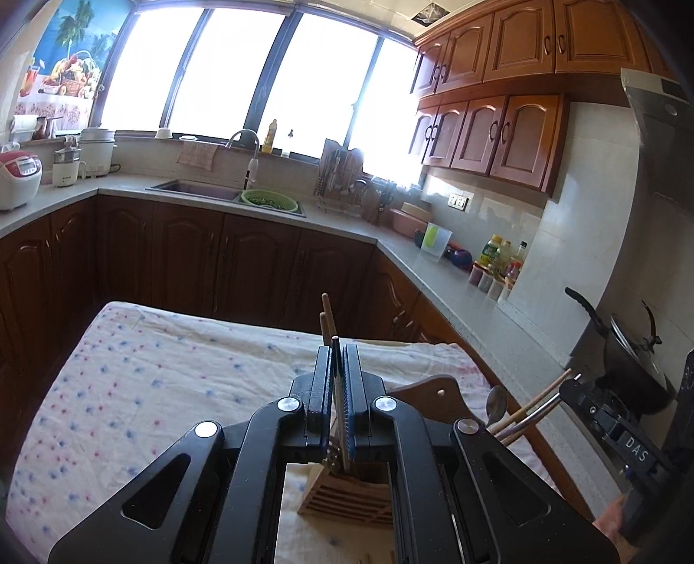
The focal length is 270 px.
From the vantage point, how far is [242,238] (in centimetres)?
112.3

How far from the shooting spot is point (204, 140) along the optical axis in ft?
4.778

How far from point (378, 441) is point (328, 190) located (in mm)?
1492

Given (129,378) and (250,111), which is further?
(250,111)

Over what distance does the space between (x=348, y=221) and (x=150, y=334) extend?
1.214 meters

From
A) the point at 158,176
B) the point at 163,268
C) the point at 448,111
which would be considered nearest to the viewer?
the point at 163,268

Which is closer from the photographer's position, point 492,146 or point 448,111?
point 492,146

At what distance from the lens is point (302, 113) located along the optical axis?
1.529m

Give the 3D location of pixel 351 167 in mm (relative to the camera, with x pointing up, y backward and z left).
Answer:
(666, -1413, -97)

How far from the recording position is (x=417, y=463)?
51 millimetres

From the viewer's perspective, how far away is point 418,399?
19.4cm

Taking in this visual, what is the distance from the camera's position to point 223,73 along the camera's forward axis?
1.286 m

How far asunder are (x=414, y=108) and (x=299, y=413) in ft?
6.691

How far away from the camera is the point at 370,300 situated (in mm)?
1203

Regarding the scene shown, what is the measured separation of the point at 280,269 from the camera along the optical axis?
1223 mm

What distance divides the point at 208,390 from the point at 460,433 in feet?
1.106

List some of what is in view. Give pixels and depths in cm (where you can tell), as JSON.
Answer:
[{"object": "sink", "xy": [195, 189]}, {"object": "wooden cutting board", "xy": [438, 393], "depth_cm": 19.3}, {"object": "wok", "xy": [629, 360]}, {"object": "cloth-covered table", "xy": [152, 382], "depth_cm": 28.2}, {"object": "spoon", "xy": [497, 401], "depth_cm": 19.9}, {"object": "slatted wooden utensil holder", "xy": [347, 495], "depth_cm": 16.4}]

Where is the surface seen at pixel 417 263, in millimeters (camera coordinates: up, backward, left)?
(87, -1049, -340)
